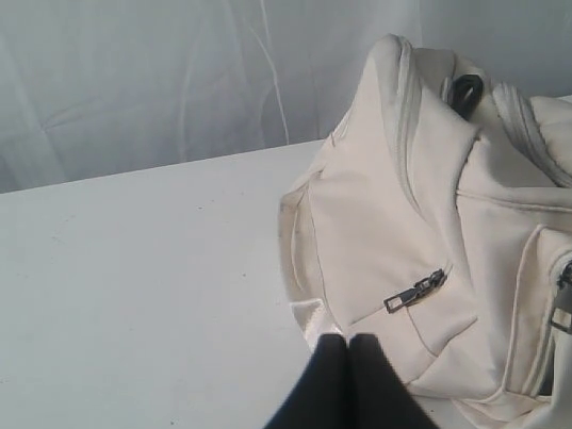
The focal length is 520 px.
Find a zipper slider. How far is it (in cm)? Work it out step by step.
Pixel: (406, 298)
Edge pixels: (387, 308), (445, 275)
Apparent span = √((445 - 387)² + (308 - 275)²) = 67 px
Physical span ≈ 4.1 cm
Depth = focal length · physical span / apparent span = 520 · 4.1 / 67 = 31.8 cm
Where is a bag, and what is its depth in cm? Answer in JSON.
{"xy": [528, 213], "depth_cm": 22.6}
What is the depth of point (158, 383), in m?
0.364
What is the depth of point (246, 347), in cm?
38.6
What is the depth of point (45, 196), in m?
0.650
